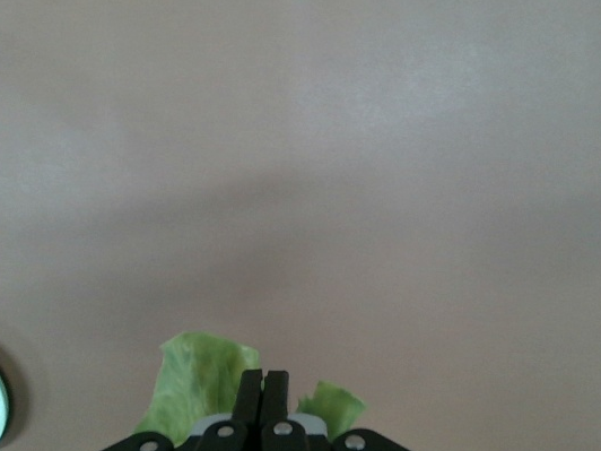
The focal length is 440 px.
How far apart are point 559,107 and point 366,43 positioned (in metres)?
0.228

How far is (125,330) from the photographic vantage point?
582mm

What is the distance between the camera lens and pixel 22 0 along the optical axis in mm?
505

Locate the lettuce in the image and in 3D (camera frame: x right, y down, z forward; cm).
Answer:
(194, 389), at (-3.9, 6.0, 15.8)

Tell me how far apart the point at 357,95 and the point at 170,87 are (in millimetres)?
220

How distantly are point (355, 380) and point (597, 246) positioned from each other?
0.337 meters

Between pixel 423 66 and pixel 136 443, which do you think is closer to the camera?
pixel 136 443

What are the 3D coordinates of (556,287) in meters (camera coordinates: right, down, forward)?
(0.312, 0.076, 0.533)

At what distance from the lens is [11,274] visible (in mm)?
576

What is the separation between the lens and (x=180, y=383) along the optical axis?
162 millimetres

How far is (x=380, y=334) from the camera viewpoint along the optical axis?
560 millimetres

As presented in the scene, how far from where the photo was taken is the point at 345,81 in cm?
50.1

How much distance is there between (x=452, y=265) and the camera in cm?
53.6

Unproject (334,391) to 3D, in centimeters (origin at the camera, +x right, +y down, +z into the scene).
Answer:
(1.3, 6.2, 16.2)

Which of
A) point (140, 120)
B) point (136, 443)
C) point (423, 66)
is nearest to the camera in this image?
point (136, 443)

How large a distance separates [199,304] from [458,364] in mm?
344

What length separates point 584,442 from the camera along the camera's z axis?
57.2cm

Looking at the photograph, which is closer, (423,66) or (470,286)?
(423,66)
